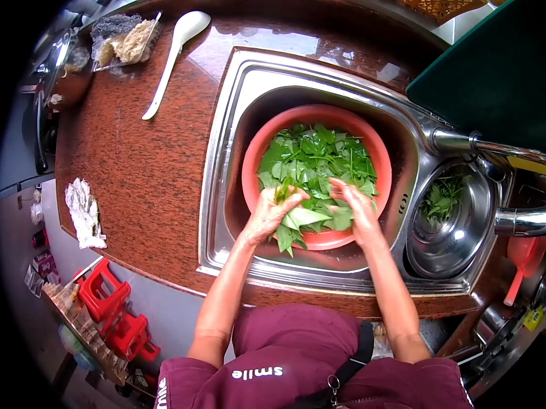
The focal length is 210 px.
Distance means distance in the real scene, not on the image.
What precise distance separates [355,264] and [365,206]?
0.169m

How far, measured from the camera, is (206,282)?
413 mm

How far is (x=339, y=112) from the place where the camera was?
41.3 centimetres

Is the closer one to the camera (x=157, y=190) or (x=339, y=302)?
(x=157, y=190)

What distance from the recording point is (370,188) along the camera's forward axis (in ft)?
1.506

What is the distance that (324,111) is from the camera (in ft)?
1.369

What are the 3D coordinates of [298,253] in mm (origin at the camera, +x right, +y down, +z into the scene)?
(57, 115, 486)

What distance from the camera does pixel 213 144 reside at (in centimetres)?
34.3

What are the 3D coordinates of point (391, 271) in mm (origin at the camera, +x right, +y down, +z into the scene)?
(205, 121, 316)

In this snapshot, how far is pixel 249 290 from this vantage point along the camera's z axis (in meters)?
0.407

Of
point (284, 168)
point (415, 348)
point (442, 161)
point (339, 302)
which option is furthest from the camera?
point (284, 168)

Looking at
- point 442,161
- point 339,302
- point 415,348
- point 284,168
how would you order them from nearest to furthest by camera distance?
1. point 415,348
2. point 442,161
3. point 339,302
4. point 284,168

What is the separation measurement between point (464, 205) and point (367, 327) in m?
0.450

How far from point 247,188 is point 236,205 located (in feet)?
0.150

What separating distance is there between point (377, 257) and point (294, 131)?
1.043ft

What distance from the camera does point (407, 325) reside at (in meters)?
0.268

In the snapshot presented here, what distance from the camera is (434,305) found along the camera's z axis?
1.309 ft

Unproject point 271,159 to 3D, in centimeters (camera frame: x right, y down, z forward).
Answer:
(-0.5, -10.4, 48.1)

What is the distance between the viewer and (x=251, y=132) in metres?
0.422

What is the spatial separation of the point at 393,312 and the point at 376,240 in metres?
0.141

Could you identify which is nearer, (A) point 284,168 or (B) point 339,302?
(B) point 339,302

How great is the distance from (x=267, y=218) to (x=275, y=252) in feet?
0.454

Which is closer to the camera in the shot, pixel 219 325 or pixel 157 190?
pixel 219 325
